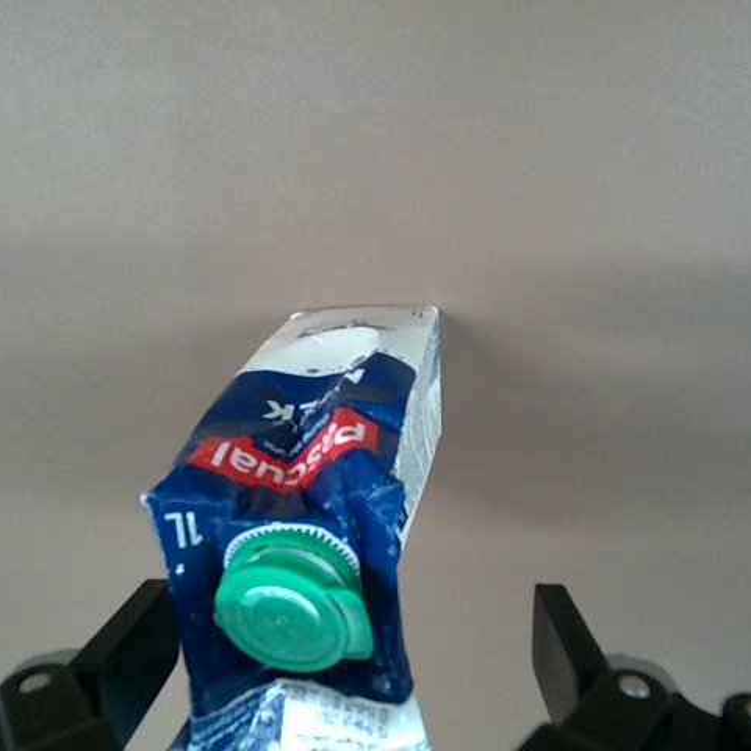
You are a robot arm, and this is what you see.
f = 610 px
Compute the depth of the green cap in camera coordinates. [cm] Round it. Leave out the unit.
13
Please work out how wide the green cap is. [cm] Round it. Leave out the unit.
3
